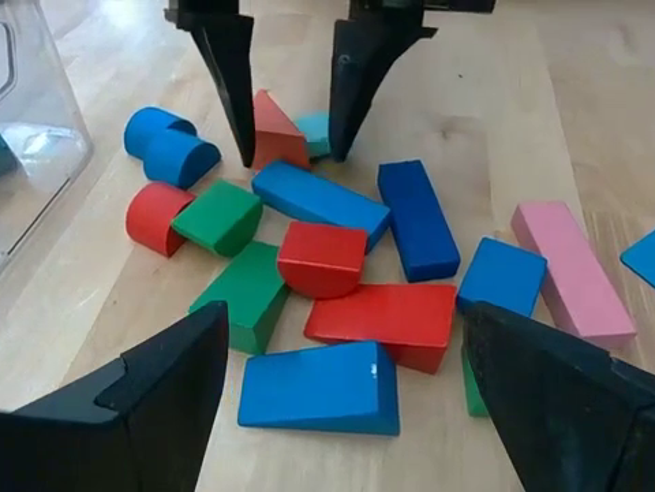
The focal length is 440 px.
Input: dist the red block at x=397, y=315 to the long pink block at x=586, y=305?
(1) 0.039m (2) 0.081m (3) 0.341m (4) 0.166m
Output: 2
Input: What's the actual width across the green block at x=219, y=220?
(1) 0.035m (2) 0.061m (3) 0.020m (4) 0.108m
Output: 1
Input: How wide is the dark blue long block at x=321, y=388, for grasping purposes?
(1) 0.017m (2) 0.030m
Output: 2
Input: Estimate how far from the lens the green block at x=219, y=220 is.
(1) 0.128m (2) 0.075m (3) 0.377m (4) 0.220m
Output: 4
